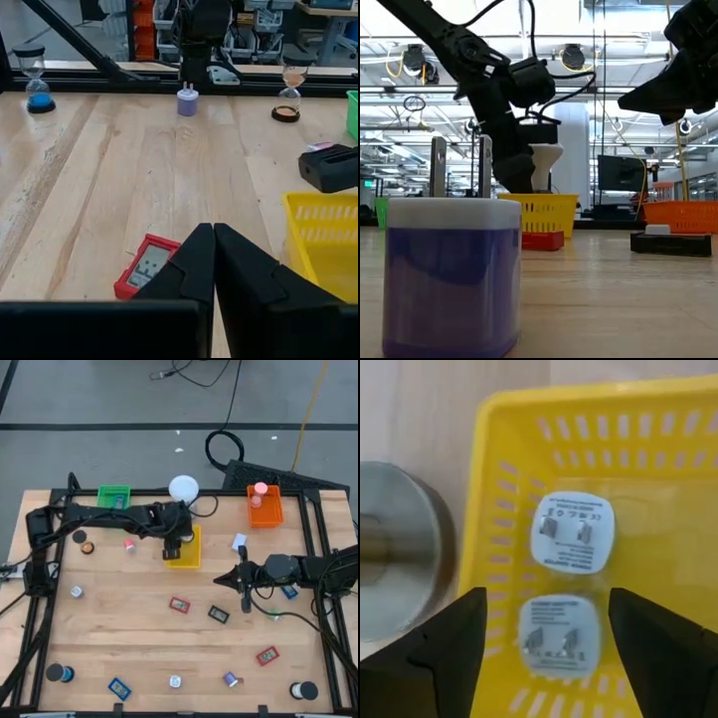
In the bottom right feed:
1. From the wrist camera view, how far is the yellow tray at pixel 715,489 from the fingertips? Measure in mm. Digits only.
85
